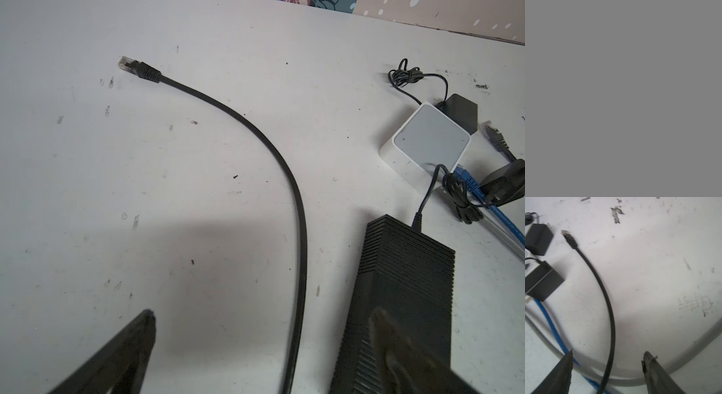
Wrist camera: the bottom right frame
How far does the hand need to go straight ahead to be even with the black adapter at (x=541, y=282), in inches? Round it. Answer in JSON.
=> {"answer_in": 3}
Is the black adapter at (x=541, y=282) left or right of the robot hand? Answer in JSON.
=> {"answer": "left"}
